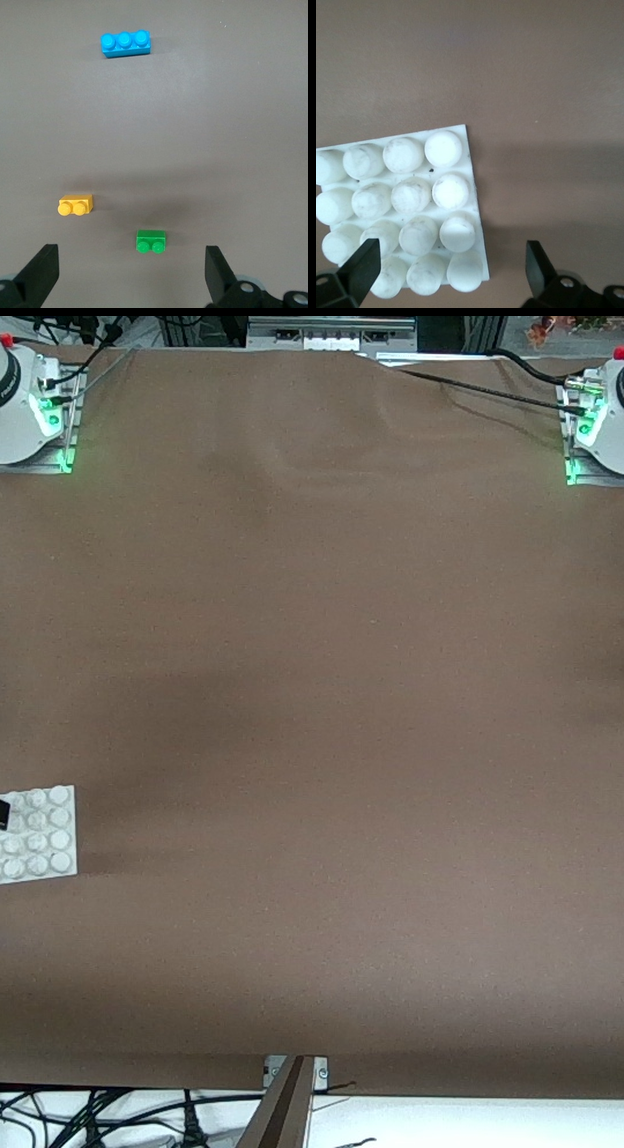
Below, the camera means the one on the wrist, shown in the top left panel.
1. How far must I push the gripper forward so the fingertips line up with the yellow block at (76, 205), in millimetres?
345 mm ahead.
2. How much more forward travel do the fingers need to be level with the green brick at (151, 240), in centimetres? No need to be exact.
The green brick at (151, 240): 36 cm.
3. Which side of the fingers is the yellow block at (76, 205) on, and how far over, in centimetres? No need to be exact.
About 14 cm left, I think.
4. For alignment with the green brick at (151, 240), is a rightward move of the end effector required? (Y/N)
Y
